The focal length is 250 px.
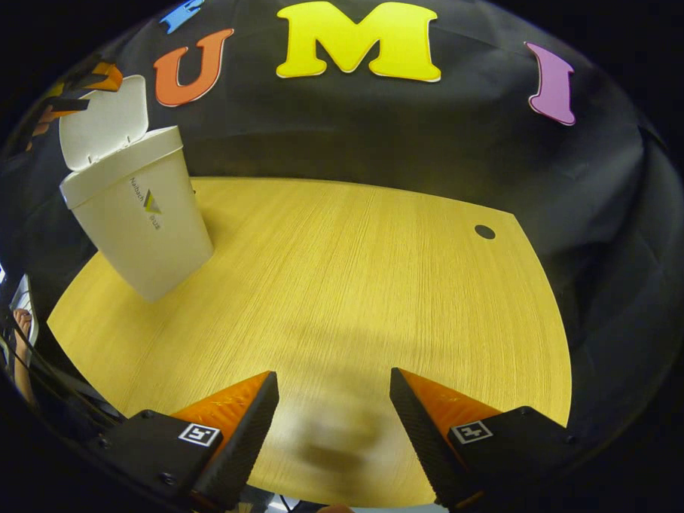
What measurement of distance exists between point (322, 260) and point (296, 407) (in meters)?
0.266

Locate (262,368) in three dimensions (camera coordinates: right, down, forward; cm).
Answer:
(-10.1, 16.1, 26.3)

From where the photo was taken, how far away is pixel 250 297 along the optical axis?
0.347 metres

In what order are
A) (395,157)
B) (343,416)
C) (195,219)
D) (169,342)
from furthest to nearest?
(395,157) → (195,219) → (169,342) → (343,416)

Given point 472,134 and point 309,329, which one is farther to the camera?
point 472,134

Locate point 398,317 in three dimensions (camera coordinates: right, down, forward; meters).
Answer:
(0.082, 0.098, 0.327)

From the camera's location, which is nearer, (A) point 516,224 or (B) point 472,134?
(B) point 472,134

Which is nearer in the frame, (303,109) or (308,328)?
(308,328)

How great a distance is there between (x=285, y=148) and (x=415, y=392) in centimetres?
61.3

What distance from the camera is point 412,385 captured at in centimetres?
11.9

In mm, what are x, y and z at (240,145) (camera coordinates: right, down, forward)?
(-266, -343, 539)

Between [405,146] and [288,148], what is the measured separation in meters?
0.284

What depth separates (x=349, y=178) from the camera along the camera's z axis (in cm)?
59.7

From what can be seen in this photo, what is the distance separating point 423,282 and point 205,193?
2.074 ft

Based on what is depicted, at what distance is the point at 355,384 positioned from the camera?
9.98 inches

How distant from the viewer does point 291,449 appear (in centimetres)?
18.4

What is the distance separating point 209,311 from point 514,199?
0.744m

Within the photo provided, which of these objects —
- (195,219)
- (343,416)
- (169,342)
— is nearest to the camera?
(343,416)

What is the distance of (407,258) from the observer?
41.8 centimetres

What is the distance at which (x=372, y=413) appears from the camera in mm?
224

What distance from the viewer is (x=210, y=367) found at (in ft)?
0.839

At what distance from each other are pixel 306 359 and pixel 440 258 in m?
0.302

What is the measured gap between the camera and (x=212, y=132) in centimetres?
50.6
